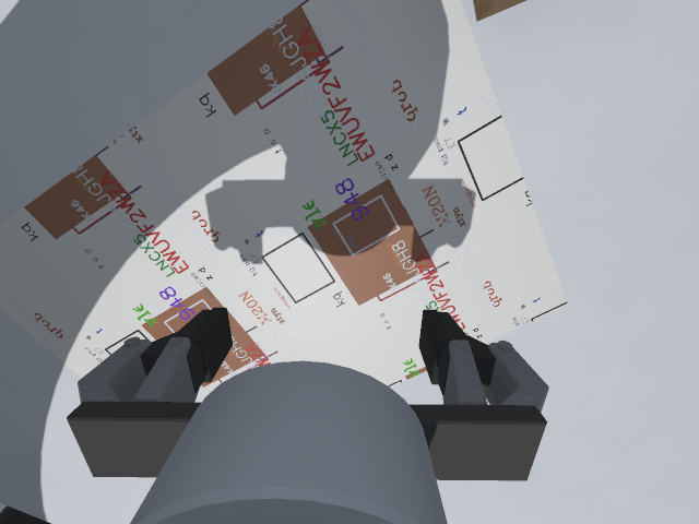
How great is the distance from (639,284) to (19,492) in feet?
1.55

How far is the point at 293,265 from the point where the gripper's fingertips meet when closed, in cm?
5.4

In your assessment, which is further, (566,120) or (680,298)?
(680,298)

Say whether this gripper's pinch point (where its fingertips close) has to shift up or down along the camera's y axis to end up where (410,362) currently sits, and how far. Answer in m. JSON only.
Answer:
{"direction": "down", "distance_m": 0.039}

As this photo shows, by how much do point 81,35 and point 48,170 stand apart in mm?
67

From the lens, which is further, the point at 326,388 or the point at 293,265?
the point at 293,265

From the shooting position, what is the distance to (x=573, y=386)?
0.21 m

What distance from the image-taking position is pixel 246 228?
0.16m

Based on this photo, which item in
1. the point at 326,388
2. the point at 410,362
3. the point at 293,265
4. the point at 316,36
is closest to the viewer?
the point at 326,388

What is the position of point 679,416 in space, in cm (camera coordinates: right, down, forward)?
(25.1, 11.7, 22.5)

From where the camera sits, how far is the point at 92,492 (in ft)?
0.77

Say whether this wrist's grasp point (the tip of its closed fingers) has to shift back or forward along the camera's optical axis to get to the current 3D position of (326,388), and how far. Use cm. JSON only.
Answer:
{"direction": "back", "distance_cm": 7.2}

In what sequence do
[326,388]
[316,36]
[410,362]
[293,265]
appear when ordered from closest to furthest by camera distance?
[326,388] < [316,36] < [293,265] < [410,362]

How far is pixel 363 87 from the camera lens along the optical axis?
0.462ft

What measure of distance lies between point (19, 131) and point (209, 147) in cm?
9.0

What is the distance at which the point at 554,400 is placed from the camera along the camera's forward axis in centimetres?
21.5

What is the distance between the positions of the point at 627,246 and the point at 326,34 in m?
0.20

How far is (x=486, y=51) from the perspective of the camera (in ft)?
0.45

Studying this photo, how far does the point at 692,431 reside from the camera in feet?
0.76

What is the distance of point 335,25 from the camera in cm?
13.2

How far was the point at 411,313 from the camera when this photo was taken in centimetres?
18.6

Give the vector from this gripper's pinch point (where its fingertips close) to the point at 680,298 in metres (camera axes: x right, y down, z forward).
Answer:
(0.221, -0.006, 0.057)

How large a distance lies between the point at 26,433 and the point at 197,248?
0.659 feet

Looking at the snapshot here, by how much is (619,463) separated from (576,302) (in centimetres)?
16.8

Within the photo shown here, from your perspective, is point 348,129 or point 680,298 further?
point 680,298

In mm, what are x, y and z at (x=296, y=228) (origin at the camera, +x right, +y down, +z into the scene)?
(-29, -18, 164)

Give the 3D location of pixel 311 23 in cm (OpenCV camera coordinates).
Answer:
(-1.7, -10.6, 13.1)
